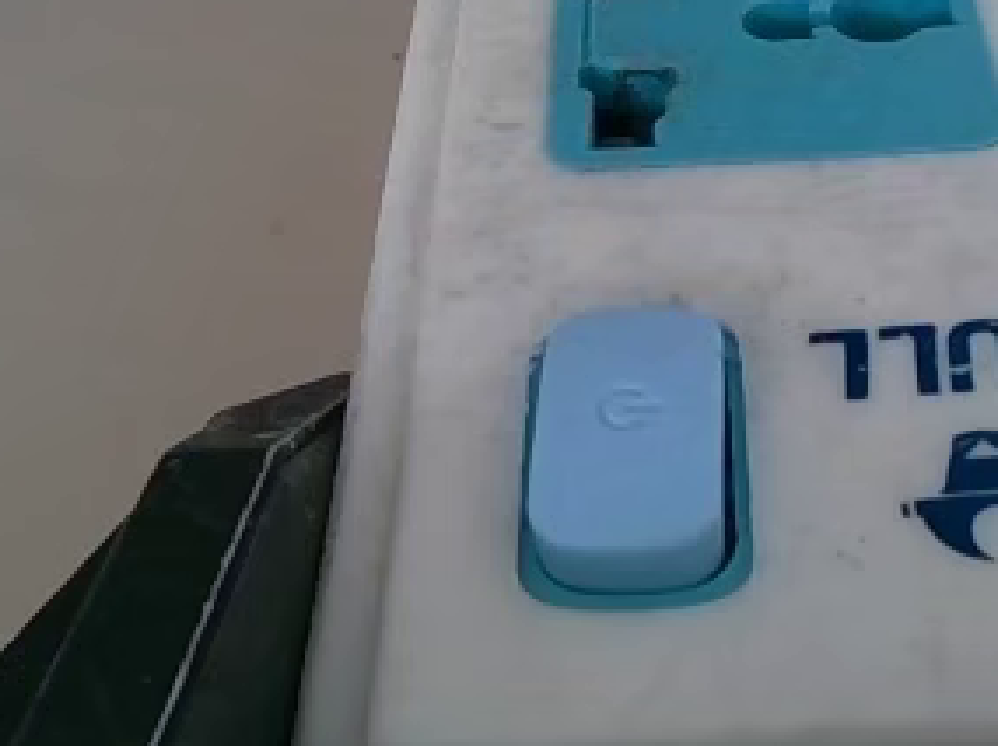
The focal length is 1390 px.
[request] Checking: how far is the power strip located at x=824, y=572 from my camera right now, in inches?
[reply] Roughly 2.9 in.
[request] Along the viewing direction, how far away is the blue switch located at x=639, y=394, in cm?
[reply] Roughly 7.8 cm from the viewpoint.
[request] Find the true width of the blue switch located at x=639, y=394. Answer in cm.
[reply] About 1.2 cm, judging by the image.
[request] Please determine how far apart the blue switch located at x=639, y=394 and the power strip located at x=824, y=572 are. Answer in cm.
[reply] Estimated: 1.4 cm.
